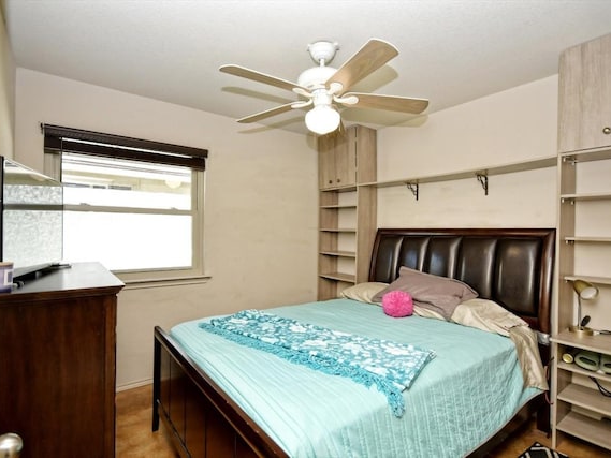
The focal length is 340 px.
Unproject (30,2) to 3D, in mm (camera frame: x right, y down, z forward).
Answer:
(-1462, -1206, 1885)

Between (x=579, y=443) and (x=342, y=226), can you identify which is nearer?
(x=579, y=443)

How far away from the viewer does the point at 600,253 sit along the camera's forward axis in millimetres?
2264

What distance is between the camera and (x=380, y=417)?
4.47 feet

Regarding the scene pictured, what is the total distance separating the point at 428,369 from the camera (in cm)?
166

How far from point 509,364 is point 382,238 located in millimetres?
1788

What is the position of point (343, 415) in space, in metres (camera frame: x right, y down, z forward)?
(0.14, 0.70, 1.30)

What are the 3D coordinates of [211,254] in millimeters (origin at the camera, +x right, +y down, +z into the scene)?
(-951, 260, 3512)

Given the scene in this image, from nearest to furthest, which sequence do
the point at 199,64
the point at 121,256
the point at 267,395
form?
the point at 267,395, the point at 199,64, the point at 121,256

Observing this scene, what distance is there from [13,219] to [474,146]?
3213 mm

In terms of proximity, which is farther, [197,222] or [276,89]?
[197,222]

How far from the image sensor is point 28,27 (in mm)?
2119

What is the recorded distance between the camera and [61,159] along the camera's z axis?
2.84 m

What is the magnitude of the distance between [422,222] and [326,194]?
4.32ft

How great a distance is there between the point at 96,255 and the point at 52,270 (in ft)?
3.28

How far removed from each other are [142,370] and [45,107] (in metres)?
2.32

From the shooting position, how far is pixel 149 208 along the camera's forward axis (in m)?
3.26

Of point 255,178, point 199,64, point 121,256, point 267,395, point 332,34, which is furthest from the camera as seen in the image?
point 255,178

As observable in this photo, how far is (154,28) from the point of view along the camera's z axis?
208cm

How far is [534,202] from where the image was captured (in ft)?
8.61

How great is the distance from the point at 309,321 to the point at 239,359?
0.83m

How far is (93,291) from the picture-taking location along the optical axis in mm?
1504

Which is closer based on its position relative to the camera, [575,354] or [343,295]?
[575,354]
